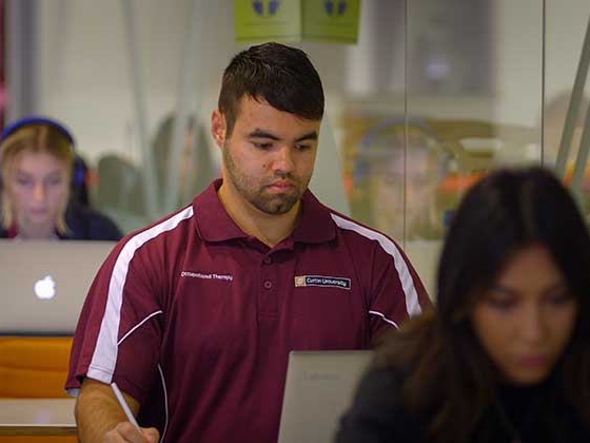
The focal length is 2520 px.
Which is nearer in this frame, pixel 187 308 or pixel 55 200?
pixel 187 308

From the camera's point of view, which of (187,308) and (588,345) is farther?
(187,308)

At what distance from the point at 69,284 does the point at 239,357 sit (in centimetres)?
231

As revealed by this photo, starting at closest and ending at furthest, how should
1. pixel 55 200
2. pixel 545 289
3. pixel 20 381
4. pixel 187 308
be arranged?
pixel 545 289
pixel 187 308
pixel 20 381
pixel 55 200

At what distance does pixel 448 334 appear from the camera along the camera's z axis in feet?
9.49

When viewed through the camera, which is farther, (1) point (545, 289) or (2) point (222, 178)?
(2) point (222, 178)

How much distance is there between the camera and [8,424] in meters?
4.87

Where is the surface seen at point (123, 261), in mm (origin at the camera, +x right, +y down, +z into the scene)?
(-302, 70, 4441)

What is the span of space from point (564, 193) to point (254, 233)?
74.6 inches

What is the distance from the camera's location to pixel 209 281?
4.47 m

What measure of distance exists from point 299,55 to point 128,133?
21.0ft

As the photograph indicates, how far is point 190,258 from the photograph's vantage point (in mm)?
4491

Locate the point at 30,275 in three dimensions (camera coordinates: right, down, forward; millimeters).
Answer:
(-697, 143, 6624)

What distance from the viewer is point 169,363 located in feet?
14.7

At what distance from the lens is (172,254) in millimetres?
4480

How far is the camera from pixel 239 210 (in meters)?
4.69

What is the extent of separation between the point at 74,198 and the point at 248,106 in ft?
13.4

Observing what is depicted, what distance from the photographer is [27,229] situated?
807 centimetres

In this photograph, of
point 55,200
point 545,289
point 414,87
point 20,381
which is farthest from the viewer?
point 55,200

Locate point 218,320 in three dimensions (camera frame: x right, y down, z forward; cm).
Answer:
(-13, 17, 443)

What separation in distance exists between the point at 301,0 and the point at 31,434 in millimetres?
1786

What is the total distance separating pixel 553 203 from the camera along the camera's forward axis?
2779mm

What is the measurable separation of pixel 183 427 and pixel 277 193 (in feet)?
1.48
